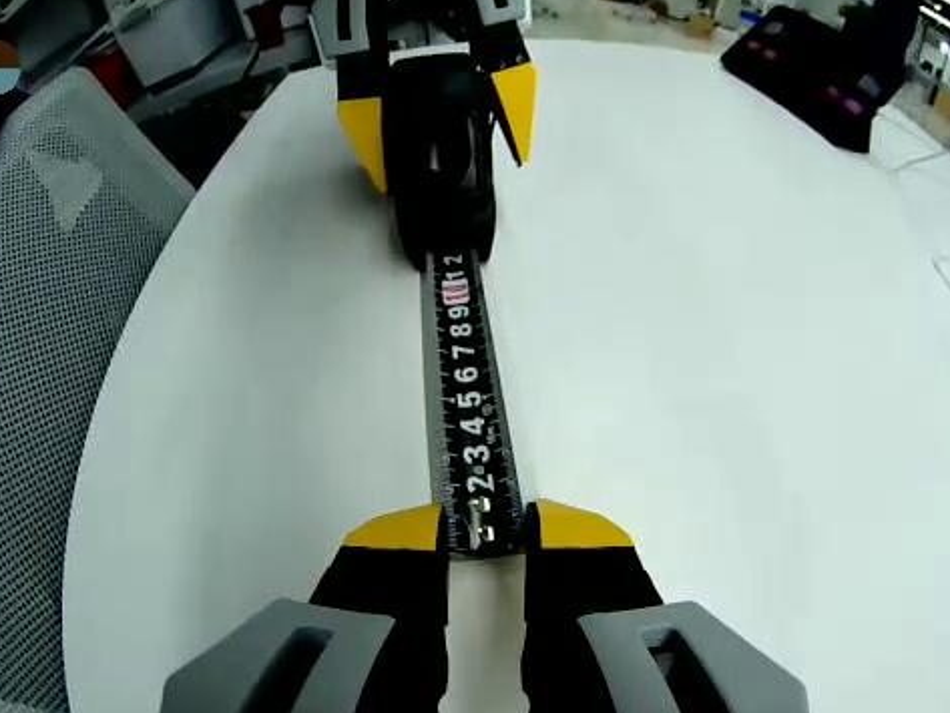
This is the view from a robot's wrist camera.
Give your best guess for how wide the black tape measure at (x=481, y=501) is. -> Roughly 2.5 centimeters.
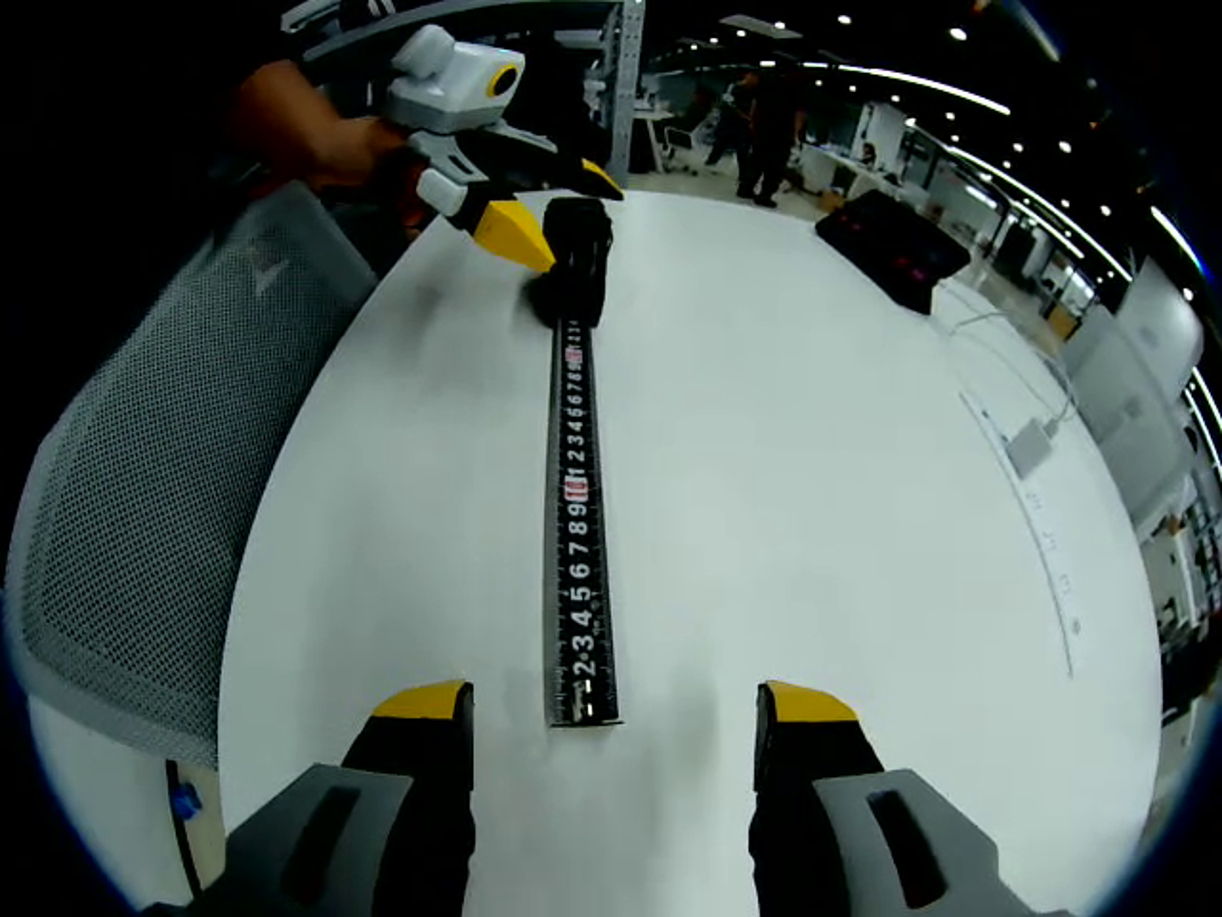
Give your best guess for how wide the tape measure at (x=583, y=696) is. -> Roughly 2.4 centimeters.
